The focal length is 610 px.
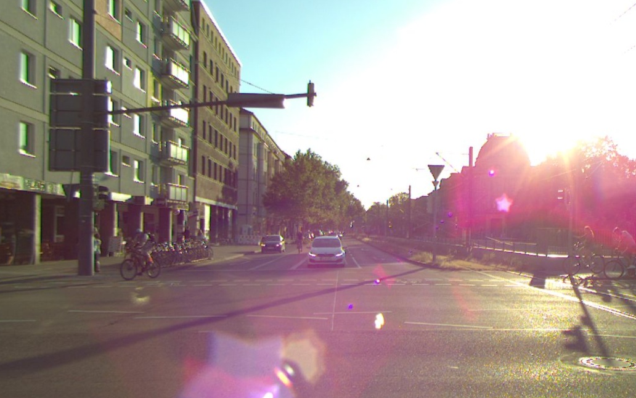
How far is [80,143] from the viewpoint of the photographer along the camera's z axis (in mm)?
23887

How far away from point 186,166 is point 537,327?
149 feet

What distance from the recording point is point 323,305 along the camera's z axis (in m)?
12.0

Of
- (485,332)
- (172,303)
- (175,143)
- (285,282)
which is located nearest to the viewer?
(485,332)

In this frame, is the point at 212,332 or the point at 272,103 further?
the point at 272,103

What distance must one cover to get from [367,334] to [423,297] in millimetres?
5422

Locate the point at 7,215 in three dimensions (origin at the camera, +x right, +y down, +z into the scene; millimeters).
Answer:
(-14838, 849, 32750)

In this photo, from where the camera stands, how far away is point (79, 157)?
23880mm

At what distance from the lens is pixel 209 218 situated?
6042 centimetres

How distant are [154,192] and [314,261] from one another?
61.2 feet

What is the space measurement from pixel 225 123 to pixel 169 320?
59.3 m

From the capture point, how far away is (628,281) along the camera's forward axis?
698 inches

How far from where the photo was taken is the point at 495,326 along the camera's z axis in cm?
932

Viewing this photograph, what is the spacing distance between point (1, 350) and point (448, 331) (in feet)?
18.7

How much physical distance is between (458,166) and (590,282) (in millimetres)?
23885

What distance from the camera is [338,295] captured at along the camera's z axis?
1414 centimetres

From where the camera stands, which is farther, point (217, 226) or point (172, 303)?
point (217, 226)

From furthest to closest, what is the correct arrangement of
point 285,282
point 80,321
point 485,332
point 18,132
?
point 18,132
point 285,282
point 80,321
point 485,332

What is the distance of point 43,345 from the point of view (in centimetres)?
809

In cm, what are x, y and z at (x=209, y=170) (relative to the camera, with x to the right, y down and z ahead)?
(-997, -250, 6114)

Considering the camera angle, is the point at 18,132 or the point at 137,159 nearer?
the point at 18,132

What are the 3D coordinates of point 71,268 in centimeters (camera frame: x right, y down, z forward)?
(-935, 264, 2547)

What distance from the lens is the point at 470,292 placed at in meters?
14.6
